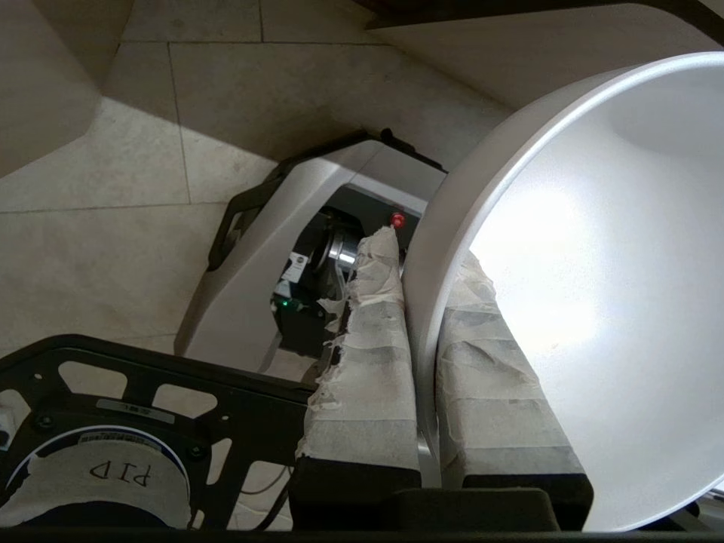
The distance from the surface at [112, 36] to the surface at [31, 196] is 0.404 metres.
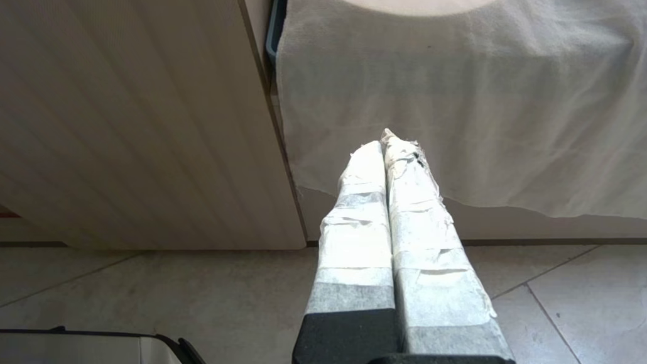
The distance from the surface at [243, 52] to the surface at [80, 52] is 0.132 metres.
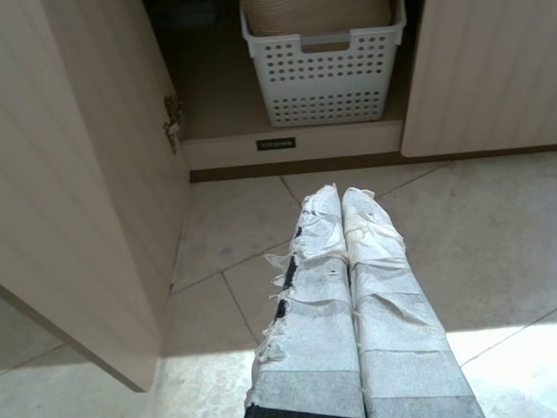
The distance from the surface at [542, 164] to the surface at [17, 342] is 0.992 metres.
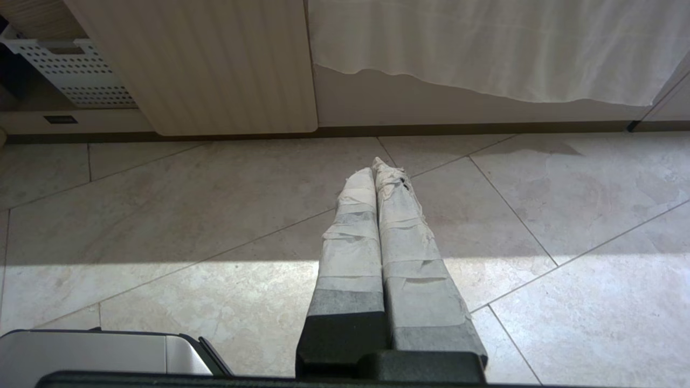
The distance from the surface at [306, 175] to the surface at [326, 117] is 0.150 metres.
